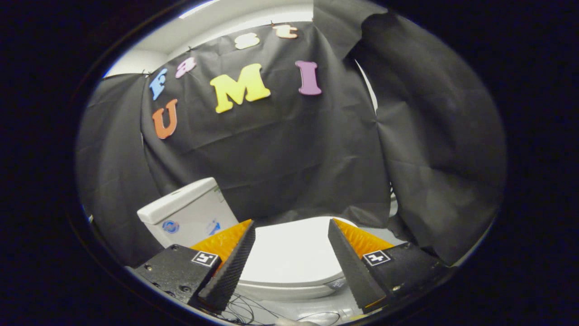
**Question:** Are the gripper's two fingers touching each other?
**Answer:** No, they are apart.

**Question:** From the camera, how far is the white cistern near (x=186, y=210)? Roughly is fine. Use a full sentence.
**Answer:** The range from the camera to the white cistern near (x=186, y=210) is 32 centimetres.

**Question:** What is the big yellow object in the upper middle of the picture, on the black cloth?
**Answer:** A letter M

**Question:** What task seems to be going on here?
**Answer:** Probably opening or closing a toilet lid

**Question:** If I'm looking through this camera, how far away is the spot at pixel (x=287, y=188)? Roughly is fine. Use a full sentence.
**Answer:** From the viewpoint of this photo, the spot at pixel (x=287, y=188) is 104 centimetres away.

